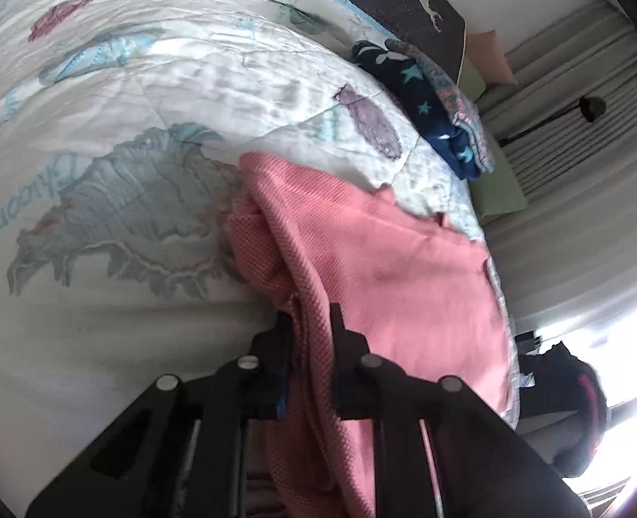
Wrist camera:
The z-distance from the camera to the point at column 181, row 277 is 9 centimeters.
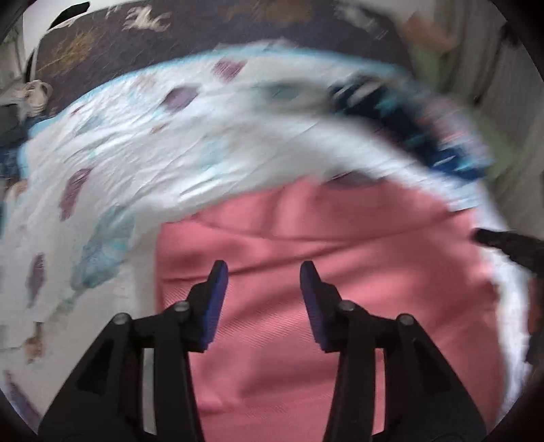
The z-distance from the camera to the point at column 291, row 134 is 24 centimeters.
